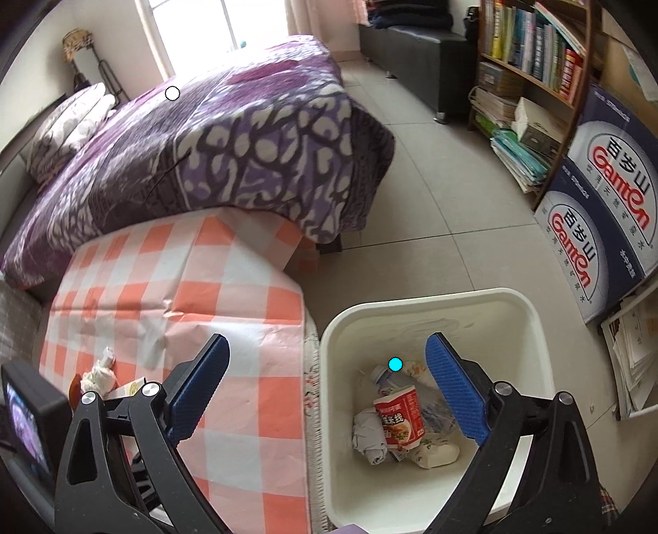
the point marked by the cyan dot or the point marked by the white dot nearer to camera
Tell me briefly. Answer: the point marked by the cyan dot
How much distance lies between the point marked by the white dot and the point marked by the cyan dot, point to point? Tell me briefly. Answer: I get 1055 mm.
